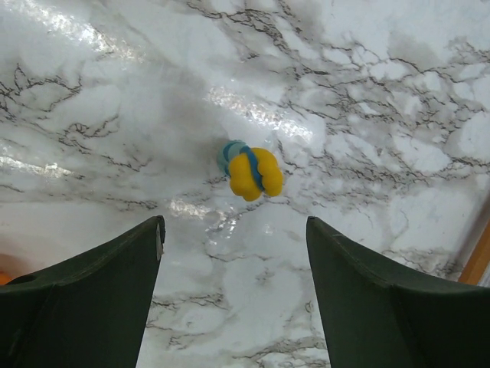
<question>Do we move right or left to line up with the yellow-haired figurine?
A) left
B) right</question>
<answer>B) right</answer>
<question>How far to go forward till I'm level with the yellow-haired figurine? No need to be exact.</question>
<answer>3 cm</answer>
